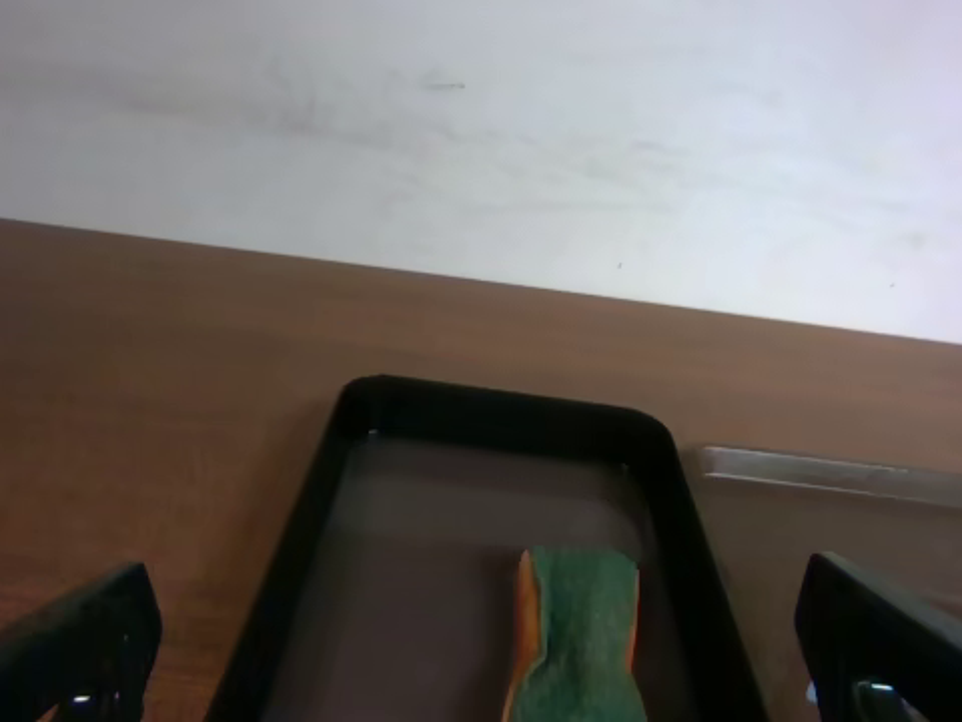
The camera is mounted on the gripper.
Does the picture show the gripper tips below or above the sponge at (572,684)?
The gripper tips appear above the sponge at (572,684) in the picture.
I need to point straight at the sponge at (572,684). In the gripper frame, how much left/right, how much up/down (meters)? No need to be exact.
You'd move 0.03 m right and 0.14 m down.
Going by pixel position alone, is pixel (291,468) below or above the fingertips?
In the image, pixel (291,468) is above the fingertips.
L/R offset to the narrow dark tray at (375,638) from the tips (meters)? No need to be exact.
My estimate is 0.05 m left.
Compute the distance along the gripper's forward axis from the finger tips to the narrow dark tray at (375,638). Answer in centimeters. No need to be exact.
Around 12 cm to go.
